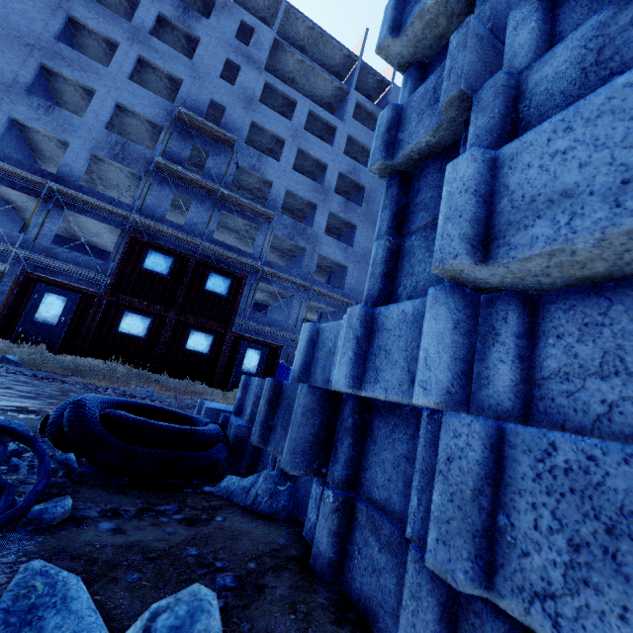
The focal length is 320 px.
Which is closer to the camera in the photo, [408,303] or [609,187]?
[609,187]

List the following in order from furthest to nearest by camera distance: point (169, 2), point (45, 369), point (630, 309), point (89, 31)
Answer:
point (169, 2) → point (89, 31) → point (45, 369) → point (630, 309)

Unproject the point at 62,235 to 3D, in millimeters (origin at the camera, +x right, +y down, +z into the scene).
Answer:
(-19738, -6272, 24625)

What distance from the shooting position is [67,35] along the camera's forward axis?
21.0 meters

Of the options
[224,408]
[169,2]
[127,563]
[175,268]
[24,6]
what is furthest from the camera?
[169,2]

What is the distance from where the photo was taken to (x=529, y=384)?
2.81 ft

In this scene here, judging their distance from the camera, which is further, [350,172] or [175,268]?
[350,172]

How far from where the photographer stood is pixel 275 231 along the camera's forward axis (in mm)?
24125

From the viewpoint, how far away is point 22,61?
714 inches

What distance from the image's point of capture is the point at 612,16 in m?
0.83

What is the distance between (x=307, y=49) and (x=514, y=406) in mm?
39601

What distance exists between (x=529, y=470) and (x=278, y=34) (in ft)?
131

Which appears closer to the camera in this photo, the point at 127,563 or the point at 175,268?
the point at 127,563

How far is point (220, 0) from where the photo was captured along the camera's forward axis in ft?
79.7

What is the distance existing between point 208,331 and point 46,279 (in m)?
5.73

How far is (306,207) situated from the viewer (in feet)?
91.1

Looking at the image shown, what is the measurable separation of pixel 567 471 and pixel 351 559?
2.76 ft

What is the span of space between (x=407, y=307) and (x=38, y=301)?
45.8ft

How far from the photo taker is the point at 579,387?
0.76 m

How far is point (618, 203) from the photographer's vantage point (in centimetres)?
61

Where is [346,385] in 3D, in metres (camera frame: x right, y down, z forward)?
(0.12, 0.28, 1.30)

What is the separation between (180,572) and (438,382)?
1.07m

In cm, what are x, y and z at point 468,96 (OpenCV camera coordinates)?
(56, -82, 117)
